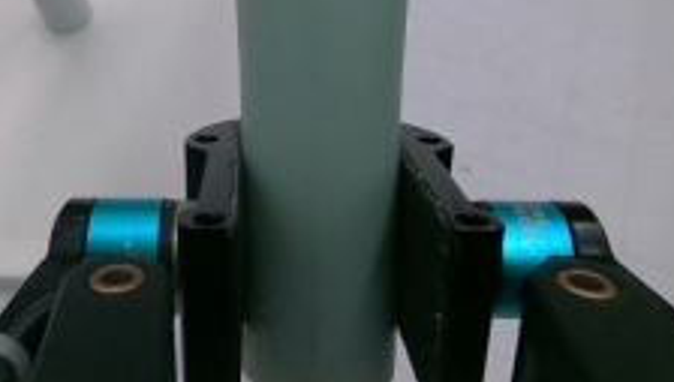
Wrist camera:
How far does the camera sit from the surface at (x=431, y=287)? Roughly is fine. 76 millimetres
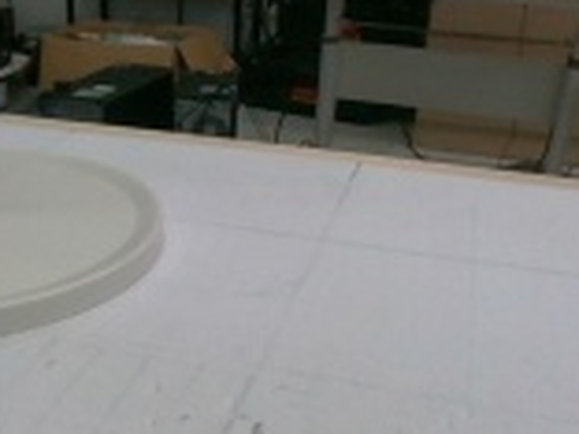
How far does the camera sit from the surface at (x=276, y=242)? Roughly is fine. 400 millimetres
